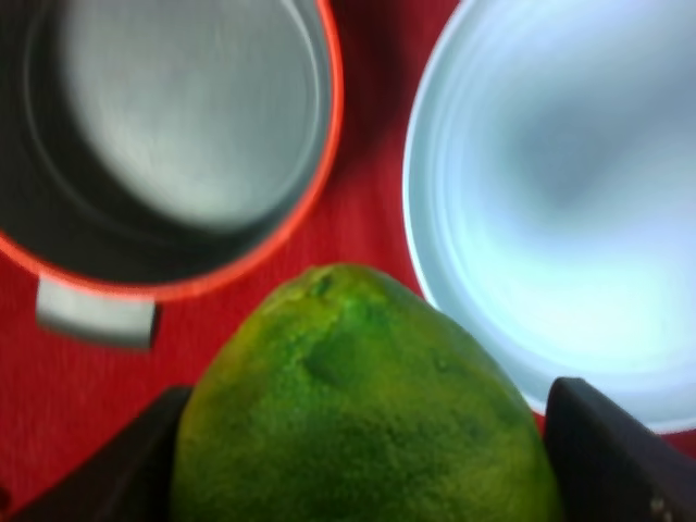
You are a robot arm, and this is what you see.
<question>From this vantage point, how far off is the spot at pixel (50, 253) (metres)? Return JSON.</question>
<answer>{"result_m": 0.251}</answer>
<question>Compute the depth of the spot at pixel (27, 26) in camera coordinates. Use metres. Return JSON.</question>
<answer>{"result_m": 0.273}</answer>
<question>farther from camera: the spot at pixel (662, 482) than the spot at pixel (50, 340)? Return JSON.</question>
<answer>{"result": false}</answer>
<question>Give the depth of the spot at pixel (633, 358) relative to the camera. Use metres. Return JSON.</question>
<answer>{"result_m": 0.321}</answer>
